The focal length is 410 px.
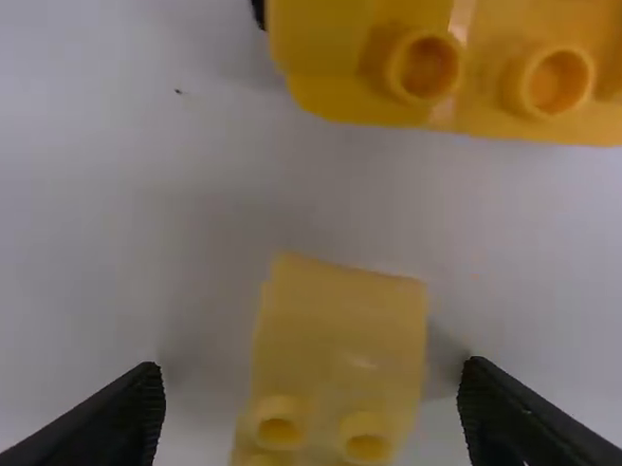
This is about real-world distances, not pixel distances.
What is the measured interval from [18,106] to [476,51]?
0.262ft

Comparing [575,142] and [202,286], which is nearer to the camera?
[575,142]

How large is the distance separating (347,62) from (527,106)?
0.03 m

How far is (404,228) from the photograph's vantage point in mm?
85

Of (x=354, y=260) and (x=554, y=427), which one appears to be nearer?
(x=554, y=427)

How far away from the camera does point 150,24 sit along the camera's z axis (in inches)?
2.78

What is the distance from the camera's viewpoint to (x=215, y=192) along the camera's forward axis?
83 mm

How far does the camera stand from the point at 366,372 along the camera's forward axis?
7.6cm

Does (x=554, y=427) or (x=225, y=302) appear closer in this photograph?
(x=554, y=427)

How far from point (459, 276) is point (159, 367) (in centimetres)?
6.8

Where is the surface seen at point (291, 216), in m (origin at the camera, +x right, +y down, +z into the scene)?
(-0.004, -0.003, 0.084)

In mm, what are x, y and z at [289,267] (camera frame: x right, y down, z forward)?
(-4, 7, 83)

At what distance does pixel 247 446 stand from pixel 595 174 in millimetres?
90

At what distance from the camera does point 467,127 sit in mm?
61

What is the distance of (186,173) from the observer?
0.266ft

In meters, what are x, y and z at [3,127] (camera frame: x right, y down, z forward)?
(-0.059, -0.020, 0.078)

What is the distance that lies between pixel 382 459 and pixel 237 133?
0.07 metres

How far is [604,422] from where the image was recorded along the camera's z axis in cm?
10.4

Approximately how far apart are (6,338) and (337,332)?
8.2 centimetres

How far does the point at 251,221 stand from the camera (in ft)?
0.28

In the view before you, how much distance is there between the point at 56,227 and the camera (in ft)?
0.28
